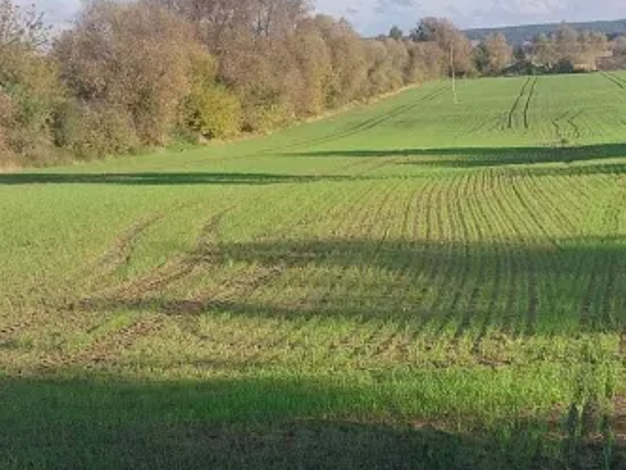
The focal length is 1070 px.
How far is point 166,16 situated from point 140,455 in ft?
211

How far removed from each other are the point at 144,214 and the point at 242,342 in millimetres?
15692

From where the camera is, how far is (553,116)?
75.5m

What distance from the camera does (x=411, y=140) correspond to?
63.7 meters

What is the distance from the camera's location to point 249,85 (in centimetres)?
7850

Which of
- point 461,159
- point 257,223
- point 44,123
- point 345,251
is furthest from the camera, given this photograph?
point 44,123

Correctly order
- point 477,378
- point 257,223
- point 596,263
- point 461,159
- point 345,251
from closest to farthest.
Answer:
point 477,378, point 596,263, point 345,251, point 257,223, point 461,159

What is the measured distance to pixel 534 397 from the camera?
9436 millimetres

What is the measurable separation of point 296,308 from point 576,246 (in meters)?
6.18

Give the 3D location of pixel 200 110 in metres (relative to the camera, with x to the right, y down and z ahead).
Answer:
(-7.37, -8.21, 71.55)

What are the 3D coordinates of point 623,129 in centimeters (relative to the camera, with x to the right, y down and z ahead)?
(1755, -598, 5983)

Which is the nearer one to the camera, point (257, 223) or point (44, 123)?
point (257, 223)

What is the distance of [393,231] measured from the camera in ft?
73.3

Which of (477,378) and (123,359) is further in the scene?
(123,359)

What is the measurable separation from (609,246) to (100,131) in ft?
149

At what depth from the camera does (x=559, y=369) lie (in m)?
10.4

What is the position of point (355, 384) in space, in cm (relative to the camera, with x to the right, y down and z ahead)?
(41, 145, 1038)

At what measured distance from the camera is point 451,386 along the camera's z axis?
10.0m

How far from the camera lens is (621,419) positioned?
28.4 feet

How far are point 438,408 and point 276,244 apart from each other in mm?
12398

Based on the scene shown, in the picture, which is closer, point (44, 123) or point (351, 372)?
point (351, 372)

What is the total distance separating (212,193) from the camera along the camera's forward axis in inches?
1322

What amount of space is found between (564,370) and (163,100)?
181 ft
